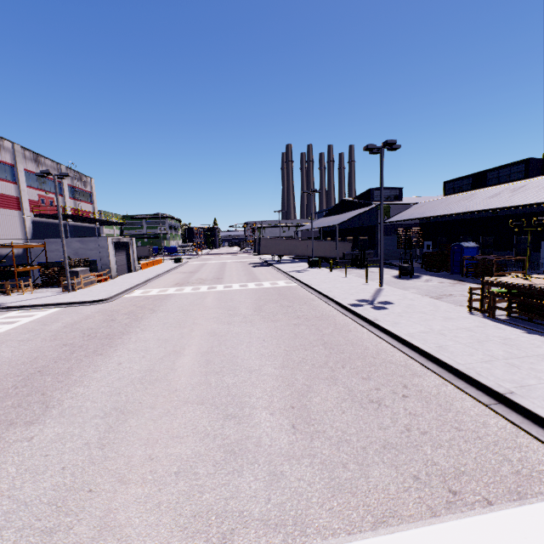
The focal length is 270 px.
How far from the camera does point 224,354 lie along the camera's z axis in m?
9.92

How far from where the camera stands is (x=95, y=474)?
16.1 feet

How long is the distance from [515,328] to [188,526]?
41.3 feet

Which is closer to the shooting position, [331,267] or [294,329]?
[294,329]

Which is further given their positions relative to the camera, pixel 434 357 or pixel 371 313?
pixel 371 313

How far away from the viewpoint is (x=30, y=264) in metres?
29.4

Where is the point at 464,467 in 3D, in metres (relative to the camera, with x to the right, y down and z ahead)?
(3.36, 3.40, 4.74)

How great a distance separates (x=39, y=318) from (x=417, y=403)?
1983cm

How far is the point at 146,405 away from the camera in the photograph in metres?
6.93

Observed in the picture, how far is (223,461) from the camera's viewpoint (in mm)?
5066

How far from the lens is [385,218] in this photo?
121 ft

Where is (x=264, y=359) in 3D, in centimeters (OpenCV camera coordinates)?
(-25, 300, 936)

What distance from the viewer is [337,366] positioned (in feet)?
28.2

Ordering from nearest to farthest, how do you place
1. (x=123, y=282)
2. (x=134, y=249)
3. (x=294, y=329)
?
(x=294, y=329)
(x=123, y=282)
(x=134, y=249)

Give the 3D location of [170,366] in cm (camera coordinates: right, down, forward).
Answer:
(-339, 316, 908)

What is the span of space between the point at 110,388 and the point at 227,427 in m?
4.08

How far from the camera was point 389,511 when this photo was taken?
13.2ft

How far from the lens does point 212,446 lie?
215 inches

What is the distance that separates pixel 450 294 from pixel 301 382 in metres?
14.4

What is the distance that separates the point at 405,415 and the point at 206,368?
19.0 feet

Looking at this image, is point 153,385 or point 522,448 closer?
point 522,448

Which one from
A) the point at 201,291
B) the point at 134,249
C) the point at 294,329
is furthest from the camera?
the point at 134,249

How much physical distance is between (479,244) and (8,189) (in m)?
48.9
